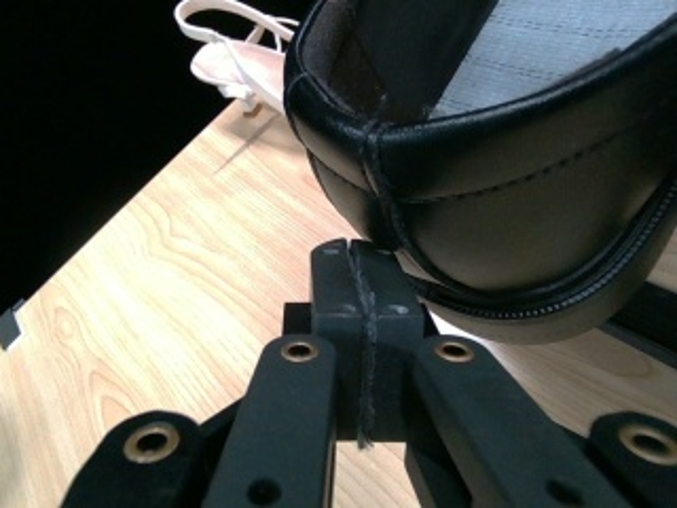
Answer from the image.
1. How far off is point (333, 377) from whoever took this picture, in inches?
2.6 inches
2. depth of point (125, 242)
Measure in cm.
41.5 centimeters
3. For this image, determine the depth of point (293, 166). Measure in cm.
38.3 centimeters
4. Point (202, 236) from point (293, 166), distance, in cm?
9.6 centimeters
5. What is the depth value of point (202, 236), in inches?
14.9 inches
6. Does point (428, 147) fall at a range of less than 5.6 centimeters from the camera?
No
